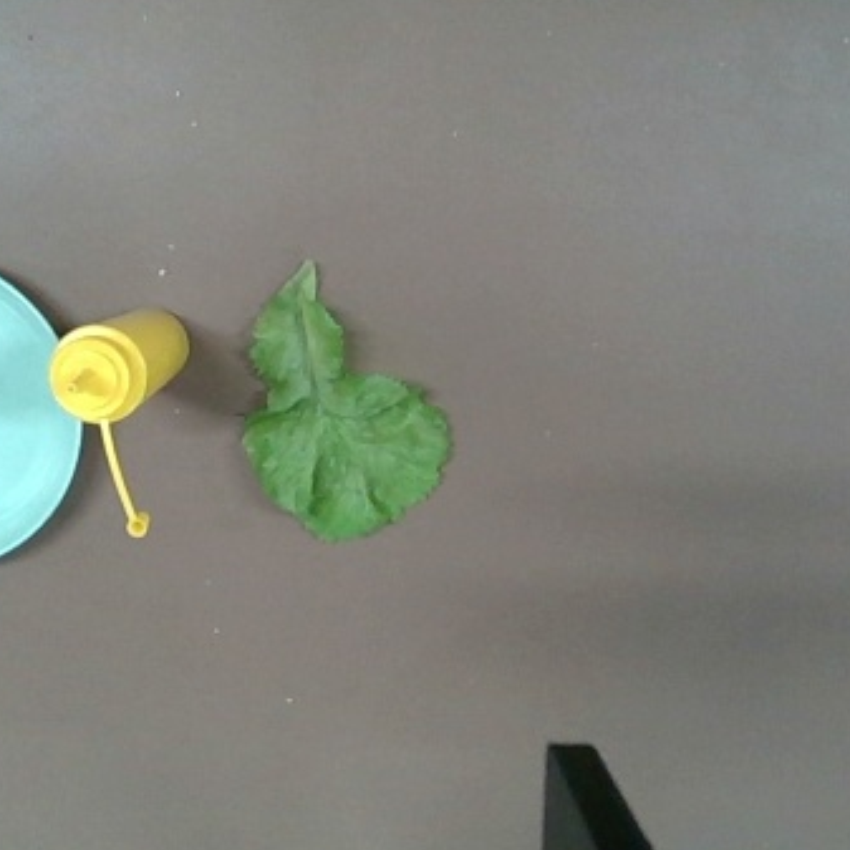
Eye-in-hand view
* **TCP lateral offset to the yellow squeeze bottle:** 4 in to the left
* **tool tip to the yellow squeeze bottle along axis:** 12 in
